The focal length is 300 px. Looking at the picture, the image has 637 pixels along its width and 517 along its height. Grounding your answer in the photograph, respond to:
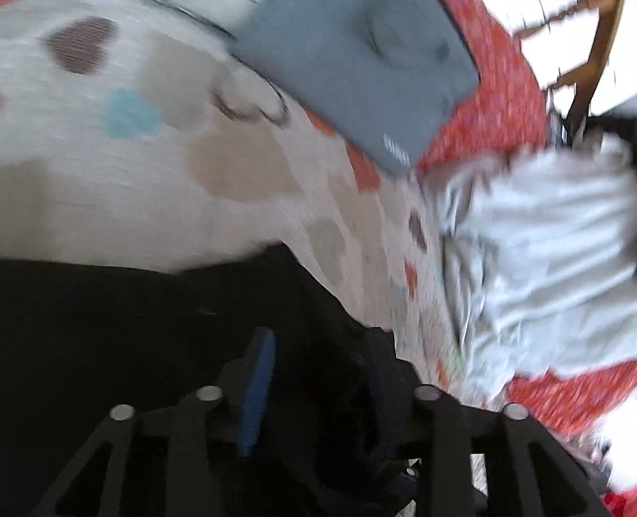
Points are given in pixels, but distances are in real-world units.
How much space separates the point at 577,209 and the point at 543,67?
45.6 cm

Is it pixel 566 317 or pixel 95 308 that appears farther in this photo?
pixel 566 317

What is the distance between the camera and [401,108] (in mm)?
430

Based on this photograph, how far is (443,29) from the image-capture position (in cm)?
33.7

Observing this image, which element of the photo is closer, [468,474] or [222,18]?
[468,474]

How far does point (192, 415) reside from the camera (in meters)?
0.07

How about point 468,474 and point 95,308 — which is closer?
point 468,474

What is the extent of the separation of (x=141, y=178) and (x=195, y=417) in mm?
170

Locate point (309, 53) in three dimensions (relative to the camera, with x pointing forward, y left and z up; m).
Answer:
(0.320, 0.012, 0.261)

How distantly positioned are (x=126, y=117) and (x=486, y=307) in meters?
0.65

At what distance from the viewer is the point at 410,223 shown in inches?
20.03

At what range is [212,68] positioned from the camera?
0.859 ft

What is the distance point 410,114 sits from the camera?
0.44 metres

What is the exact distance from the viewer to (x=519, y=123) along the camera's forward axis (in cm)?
53.3

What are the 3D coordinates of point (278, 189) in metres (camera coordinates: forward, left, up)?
(0.273, 0.037, 0.064)

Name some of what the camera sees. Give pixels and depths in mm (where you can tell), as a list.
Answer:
- grey folded cushion (356,40): 327 mm
- wooden chair (606,11)
- white shirt (552,270): 525 mm
- pants (77,343): 98 mm

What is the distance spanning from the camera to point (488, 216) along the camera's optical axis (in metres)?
0.57

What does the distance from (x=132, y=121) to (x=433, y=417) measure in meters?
0.26
